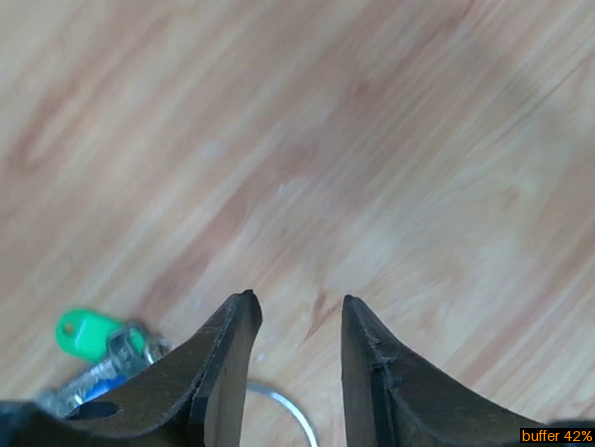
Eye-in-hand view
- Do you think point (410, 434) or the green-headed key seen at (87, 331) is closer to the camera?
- Point (410, 434).
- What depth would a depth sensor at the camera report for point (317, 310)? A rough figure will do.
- 10 inches.
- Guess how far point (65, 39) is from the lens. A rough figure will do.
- 10 inches.
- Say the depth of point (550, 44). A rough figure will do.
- 11 inches.
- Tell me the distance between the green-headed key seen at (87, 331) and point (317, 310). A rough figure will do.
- 4 inches.
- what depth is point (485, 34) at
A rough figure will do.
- 11 inches.
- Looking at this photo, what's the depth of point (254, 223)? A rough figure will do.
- 10 inches.
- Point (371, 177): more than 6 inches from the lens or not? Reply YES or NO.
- YES.
